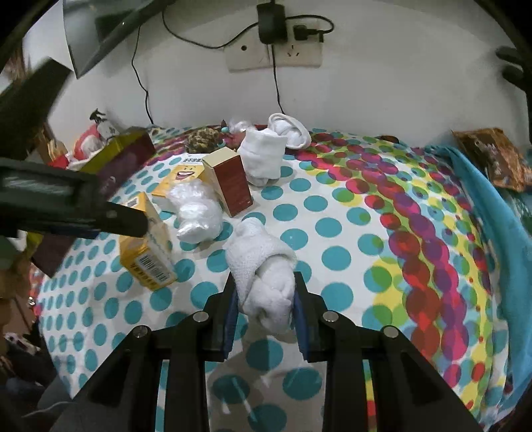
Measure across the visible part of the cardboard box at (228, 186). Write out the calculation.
True size ≈ 6.6 cm
Opposite edges: (217, 149), (236, 214)
Size in the image = √((236 - 217)² + (214 - 149)²) = 68 px
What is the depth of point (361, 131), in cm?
29.4
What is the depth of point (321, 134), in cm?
30.4
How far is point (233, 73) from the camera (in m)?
0.298
